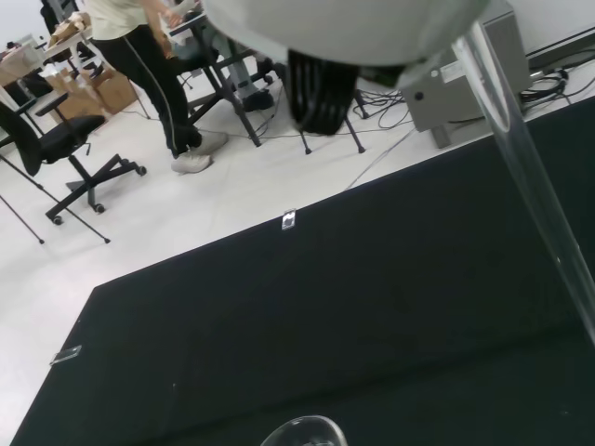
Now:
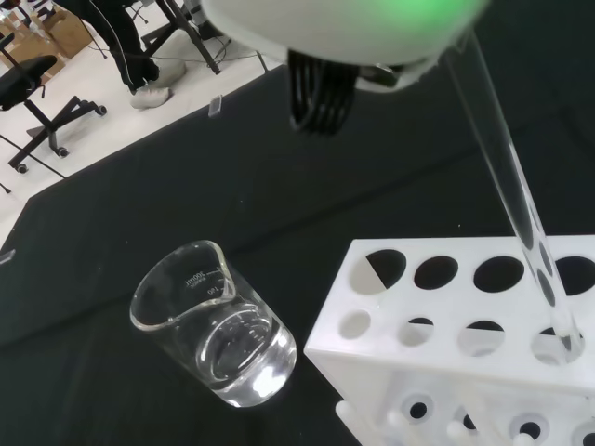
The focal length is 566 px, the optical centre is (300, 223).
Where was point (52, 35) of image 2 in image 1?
[99, 92]
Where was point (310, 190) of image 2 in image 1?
[398, 337]
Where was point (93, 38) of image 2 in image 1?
[138, 97]
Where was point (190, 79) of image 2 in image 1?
[230, 148]
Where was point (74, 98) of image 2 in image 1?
[116, 155]
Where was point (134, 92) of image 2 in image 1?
[176, 157]
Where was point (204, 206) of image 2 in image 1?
[283, 333]
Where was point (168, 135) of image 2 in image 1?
[241, 242]
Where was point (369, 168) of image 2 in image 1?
[462, 323]
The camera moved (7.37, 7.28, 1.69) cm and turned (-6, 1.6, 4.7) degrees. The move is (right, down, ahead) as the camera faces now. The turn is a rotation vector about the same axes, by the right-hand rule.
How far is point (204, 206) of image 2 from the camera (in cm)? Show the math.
Match in image 1: (283, 333)
Lens distortion: small
Without the rotation = (283, 333) rotated by (6, -1.6, -4.7) degrees = (274, 274)
Parallax in x = 274 - 204 = 70 px
Pixels from centre = 274 - 300 = -26 px
Depth = (focal length × move right - pixels from centre × move ahead) / parallax = (566 × 7.37 - (-26) × 1.69) / 70 = (4171.42 - (-43.94)) / 70 = 4215.36 / 70 = 60.2 cm
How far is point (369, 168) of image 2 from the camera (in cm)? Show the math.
Match in image 1: (462, 323)
Lens distortion: small
Without the rotation = (462, 323) rotated by (6, -1.6, -4.7) degrees = (448, 250)
Parallax in y = 250 - 168 = 82 px
Pixels from centre = 250 - 223 = 27 px
Depth = (focal length × move down - pixels from centre × move ahead) / parallax = (566 × 7.28 - 27 × 1.69) / 82 = (4120.48 - 45.63) / 82 = 4074.85 / 82 = 49.7 cm
